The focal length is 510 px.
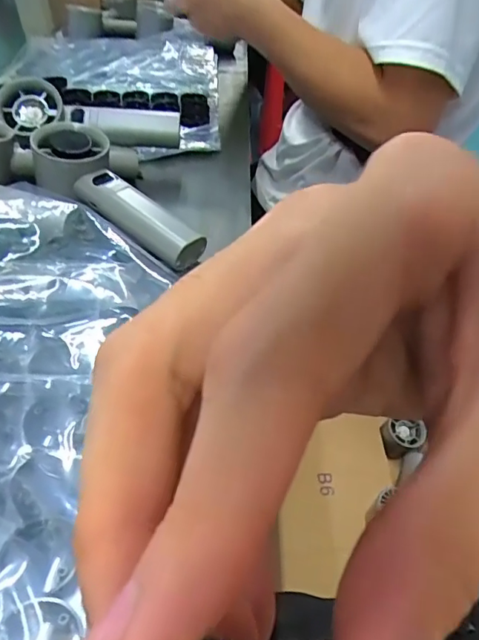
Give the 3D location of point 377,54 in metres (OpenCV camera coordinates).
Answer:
(0.142, -0.274, 0.530)

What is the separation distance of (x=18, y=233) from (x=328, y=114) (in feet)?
1.357

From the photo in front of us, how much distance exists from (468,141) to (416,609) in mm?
741

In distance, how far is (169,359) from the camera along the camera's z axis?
87mm

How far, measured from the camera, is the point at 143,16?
782 millimetres

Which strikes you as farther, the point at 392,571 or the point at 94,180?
the point at 94,180

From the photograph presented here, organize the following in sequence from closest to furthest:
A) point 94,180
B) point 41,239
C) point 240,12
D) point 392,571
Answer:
1. point 392,571
2. point 41,239
3. point 94,180
4. point 240,12

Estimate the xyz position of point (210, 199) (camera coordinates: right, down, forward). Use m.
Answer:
(-0.025, -0.105, 0.447)

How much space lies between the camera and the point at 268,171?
2.739ft

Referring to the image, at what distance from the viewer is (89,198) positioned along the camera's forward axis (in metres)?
0.383

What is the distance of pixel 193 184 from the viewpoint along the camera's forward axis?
470 mm

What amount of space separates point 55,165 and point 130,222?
0.074 meters

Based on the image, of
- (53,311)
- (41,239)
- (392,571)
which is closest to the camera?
(392,571)

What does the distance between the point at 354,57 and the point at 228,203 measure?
0.201m

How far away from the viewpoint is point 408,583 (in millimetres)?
73

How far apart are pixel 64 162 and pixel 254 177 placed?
50.3 centimetres

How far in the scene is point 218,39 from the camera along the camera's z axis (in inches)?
28.50

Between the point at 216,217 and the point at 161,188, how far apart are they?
0.075 meters

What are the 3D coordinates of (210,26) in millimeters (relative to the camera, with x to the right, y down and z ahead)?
(-39, -405, 707)

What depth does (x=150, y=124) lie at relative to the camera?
474 mm

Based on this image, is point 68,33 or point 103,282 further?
point 68,33

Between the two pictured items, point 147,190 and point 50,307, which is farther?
point 147,190

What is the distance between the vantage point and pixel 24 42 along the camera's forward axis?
2.621 ft
